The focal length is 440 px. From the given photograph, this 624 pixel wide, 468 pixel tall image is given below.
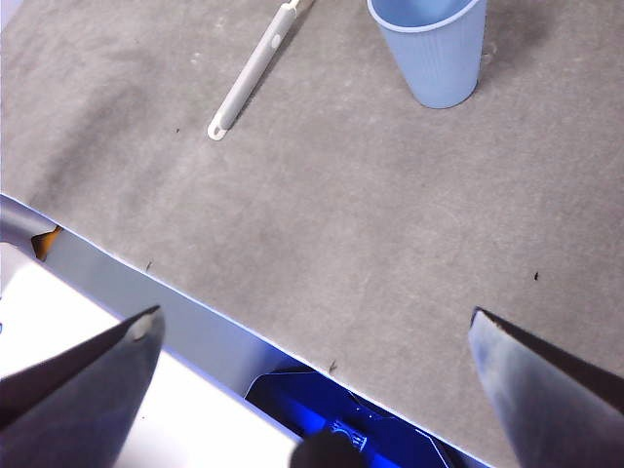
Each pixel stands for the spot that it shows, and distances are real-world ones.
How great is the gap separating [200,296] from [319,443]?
12.05 inches

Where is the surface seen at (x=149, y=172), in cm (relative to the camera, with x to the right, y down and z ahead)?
(-18.8, -6.7, 48.8)

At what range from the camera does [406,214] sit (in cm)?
35.9

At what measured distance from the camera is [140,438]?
387mm

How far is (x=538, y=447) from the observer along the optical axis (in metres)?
0.101

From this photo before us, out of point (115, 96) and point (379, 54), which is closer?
point (379, 54)

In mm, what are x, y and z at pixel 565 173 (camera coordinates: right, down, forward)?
(180, -44, 324)

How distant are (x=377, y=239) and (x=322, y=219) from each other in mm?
55

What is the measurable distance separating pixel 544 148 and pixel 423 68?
0.363 ft

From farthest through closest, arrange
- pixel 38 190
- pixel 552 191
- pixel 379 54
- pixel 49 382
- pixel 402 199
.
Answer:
1. pixel 38 190
2. pixel 379 54
3. pixel 402 199
4. pixel 552 191
5. pixel 49 382

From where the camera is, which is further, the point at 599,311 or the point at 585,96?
the point at 585,96

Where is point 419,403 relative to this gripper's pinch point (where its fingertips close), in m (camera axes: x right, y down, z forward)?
(0.070, 0.093, 0.175)

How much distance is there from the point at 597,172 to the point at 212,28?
442 mm

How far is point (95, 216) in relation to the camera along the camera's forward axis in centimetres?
49.5

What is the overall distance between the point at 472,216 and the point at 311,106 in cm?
19.4

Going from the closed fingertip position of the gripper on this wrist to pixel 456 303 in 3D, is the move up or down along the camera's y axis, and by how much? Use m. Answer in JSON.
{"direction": "down", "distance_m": 0.026}

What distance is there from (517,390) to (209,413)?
0.322m

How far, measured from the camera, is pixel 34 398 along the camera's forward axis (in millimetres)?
79

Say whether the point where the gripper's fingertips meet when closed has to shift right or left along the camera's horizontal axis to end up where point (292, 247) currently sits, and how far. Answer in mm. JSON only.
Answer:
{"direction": "left", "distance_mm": 25}

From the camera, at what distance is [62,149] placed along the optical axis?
1.829ft

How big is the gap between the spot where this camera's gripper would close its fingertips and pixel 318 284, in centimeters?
23.4

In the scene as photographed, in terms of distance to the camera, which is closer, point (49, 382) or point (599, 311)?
point (49, 382)

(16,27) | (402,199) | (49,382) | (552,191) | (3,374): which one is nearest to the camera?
(49,382)

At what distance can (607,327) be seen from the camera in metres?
0.282

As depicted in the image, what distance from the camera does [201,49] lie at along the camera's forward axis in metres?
0.526

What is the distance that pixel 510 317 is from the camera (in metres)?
0.305

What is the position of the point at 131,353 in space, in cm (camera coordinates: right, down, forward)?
(-4.6, 2.9, 10.7)
